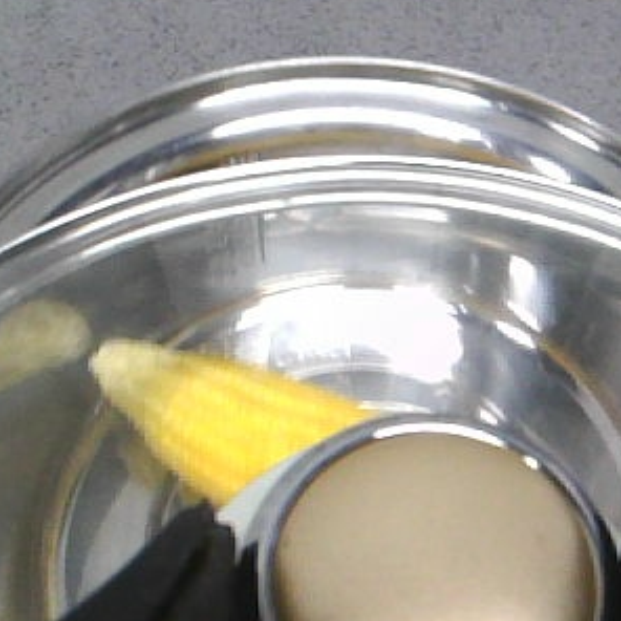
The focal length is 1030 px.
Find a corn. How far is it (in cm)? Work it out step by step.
Pixel: (221, 420)
Edges: (197, 489), (239, 364)
Apparent span = √((239 − 197)² + (489 − 364)²) = 132 px
Physical span ≈ 3.9 cm
Depth = focal length × physical span / apparent span = 1030 × 3.9 / 132 = 30.4 cm
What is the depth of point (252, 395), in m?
0.306
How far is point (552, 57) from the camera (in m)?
0.537
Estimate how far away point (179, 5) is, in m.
0.535
